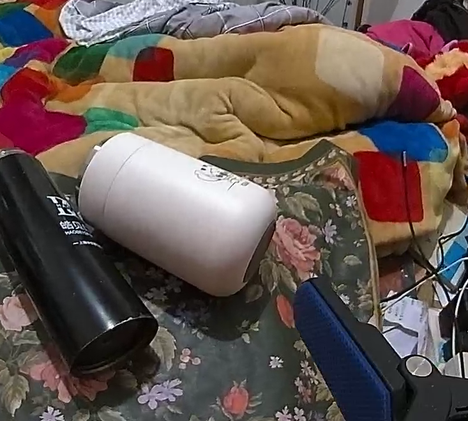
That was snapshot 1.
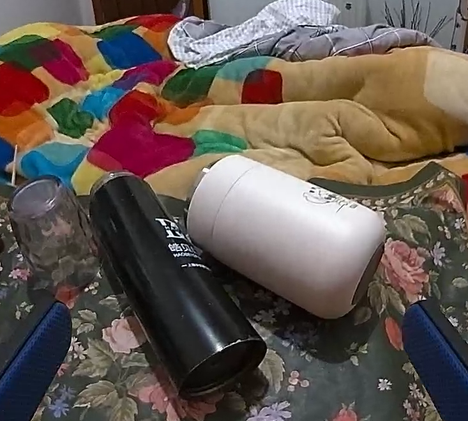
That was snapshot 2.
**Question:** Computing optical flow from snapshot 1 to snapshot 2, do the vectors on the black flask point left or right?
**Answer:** right

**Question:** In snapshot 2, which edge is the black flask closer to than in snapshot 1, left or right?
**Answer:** right

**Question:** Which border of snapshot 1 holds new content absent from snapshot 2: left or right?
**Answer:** right

